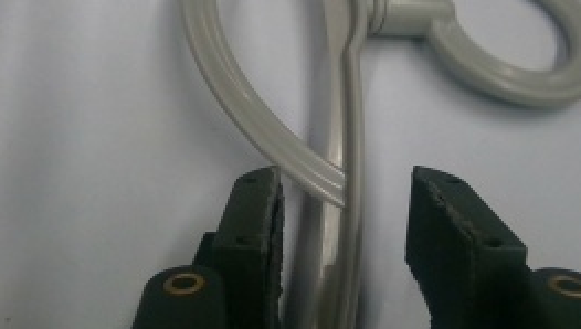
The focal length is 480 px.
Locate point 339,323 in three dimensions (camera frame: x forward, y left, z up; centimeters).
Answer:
(11.6, -1.2, -3.9)

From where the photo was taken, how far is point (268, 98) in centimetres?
14.4

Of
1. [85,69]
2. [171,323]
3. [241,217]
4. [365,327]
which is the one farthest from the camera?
[85,69]

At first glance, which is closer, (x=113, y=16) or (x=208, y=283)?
(x=208, y=283)

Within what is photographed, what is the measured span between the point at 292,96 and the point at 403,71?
0.037m

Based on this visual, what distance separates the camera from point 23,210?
12.3 cm

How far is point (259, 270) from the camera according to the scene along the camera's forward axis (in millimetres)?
75

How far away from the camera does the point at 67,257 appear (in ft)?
0.392

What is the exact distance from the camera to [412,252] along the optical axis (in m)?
0.099

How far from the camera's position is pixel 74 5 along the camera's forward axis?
152mm

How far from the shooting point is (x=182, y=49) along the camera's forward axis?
0.489 feet

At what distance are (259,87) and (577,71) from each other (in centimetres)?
10.6

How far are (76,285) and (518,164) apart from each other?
0.417 ft

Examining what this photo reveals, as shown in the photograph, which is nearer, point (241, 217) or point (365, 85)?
point (241, 217)

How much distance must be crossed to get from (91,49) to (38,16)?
2.1 cm

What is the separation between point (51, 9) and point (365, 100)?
101 mm

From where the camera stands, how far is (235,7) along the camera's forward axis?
0.158 meters

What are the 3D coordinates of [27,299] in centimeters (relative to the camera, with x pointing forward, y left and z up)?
(11.4, 6.2, -3.2)

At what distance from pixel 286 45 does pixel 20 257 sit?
9.5 centimetres

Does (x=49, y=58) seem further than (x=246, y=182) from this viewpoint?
Yes

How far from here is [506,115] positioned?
0.493 feet

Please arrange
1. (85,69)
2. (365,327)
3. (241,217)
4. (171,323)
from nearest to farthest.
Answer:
1. (171,323)
2. (241,217)
3. (365,327)
4. (85,69)

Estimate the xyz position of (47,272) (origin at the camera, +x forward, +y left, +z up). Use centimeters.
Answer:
(11.7, 5.9, -2.6)
